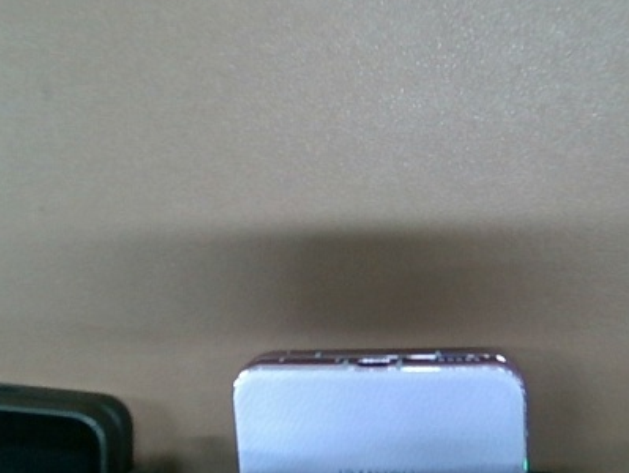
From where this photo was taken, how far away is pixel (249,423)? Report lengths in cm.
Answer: about 15.7 cm
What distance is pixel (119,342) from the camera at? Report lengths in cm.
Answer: about 17.7 cm
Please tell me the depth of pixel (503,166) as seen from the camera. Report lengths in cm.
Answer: about 15.1 cm
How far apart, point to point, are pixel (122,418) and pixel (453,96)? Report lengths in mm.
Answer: about 126 mm
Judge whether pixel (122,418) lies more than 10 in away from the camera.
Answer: no
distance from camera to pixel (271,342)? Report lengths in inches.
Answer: about 6.7 in
